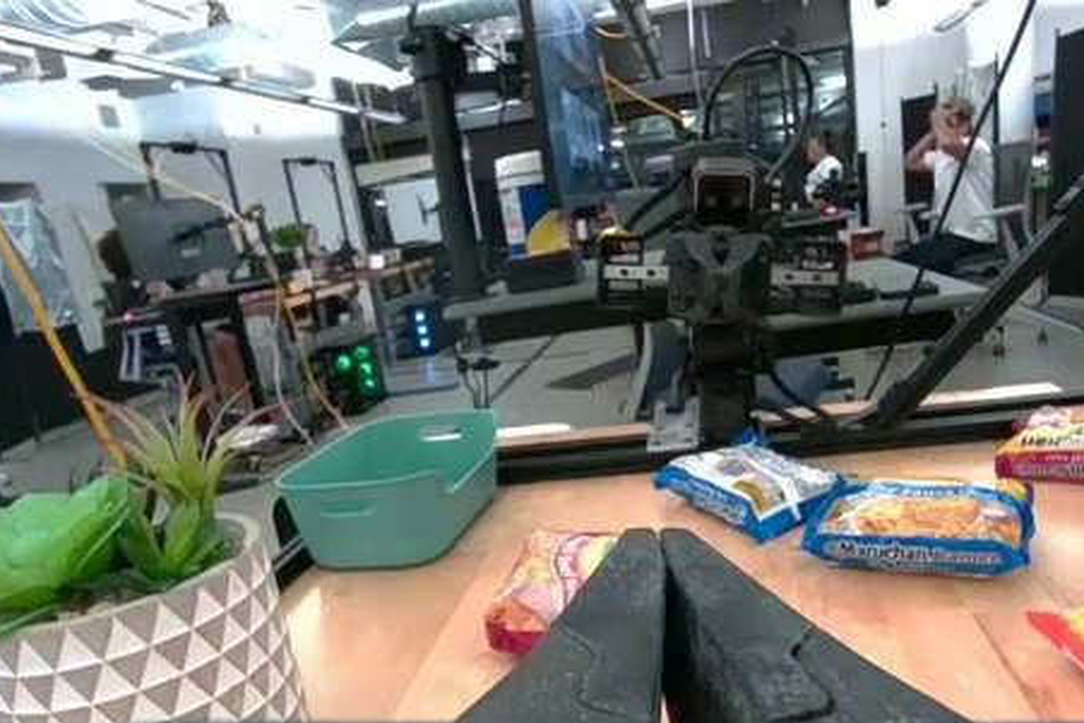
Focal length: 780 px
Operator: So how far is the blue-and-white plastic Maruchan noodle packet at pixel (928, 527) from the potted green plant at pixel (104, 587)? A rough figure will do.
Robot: Roughly 0.44 m.
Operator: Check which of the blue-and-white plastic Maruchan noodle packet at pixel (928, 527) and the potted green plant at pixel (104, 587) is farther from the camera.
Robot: The blue-and-white plastic Maruchan noodle packet.
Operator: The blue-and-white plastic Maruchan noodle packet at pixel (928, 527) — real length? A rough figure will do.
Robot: Roughly 0.14 m.
